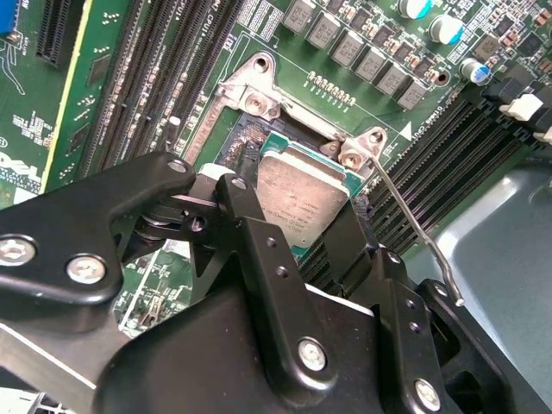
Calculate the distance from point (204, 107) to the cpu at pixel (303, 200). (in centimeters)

5.5

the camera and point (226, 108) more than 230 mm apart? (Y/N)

N

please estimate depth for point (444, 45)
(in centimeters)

12.4

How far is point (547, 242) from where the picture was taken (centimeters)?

13.4

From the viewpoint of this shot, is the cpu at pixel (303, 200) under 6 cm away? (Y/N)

N

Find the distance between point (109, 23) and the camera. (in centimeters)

10.7

